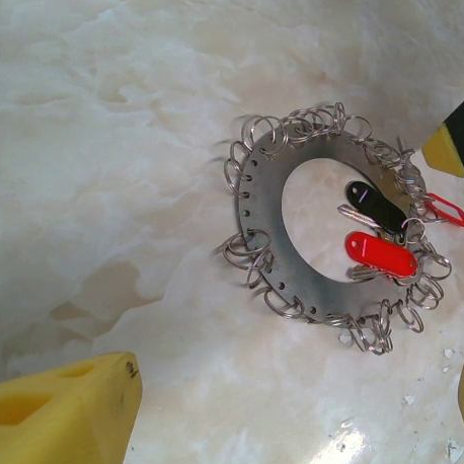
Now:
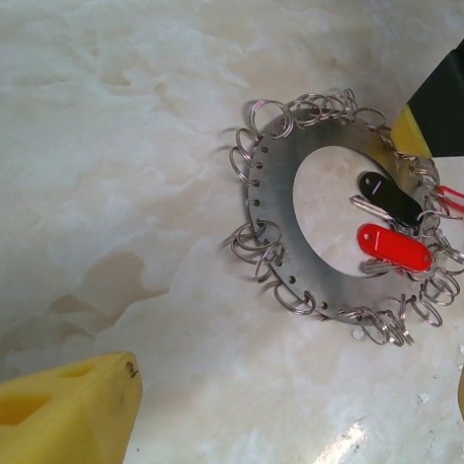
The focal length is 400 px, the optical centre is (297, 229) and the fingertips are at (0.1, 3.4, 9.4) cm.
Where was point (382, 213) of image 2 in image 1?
[369, 221]
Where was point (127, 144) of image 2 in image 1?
[123, 158]
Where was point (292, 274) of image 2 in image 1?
[281, 280]
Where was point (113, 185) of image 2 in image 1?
[110, 198]
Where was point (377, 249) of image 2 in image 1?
[364, 256]
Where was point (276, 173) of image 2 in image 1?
[265, 185]
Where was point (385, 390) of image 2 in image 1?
[371, 392]
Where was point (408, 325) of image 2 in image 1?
[394, 329]
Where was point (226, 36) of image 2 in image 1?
[219, 53]
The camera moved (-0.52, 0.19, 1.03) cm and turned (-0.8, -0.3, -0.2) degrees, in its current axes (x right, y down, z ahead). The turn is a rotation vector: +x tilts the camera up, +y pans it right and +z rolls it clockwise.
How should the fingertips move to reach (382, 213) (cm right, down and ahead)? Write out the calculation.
In image 1: (369, 221)
Lens distortion: small
Without the rotation = (369, 221) rotated by (0.8, 0.3, 0.2) degrees = (371, 216)
Disparity in x = 371 - 382 = -11 px
Pixels from centre = 371 - 297 = 74 px
Depth = (focal length * move right - pixels from centre * move ahead) / disparity = (400 * (-0.52) - 74 * 1.03) / (-11) = (-208 - 76.22) / (-11) = -284.22 / (-11) = 25.8 cm
Right of the camera = (x - centre x) * depth / focal length = (382 - 297) * 25.8 / 400 = 5.5 cm
Down from the camera = (y - centre y) * depth / focal length = (213 - 229) * 25.8 / 400 = -1.0 cm
From the fingertips = (right, down, depth) - fingertips = (5.5, -1.0, 25.8) - (0.1, 3.4, 9.4) = (5.4, -4.4, 16.4) cm
Between the fingers? no
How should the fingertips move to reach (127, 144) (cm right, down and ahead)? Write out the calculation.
In image 1: (123, 158)
Lens distortion: small
Without the rotation = (123, 158) rotated by (0.8, 0.3, 0.2) degrees = (125, 152)
Disparity in y = 152 - 144 = 8 px, too small to triangulate
Depth ~ 19.5 cm
Right of the camera = (x - centre x) * depth / focal length = (127 - 297) * 19.5 / 400 = -8.3 cm
Down from the camera = (y - centre y) * depth / focal length = (144 - 229) * 19.5 / 400 = -4.1 cm
From the fingertips = (right, down, depth) - fingertips = (-8.3, -4.1, 19.5) - (0.1, 3.4, 9.4) = (-8.4, -7.5, 10.1) cm
Between the fingers? no
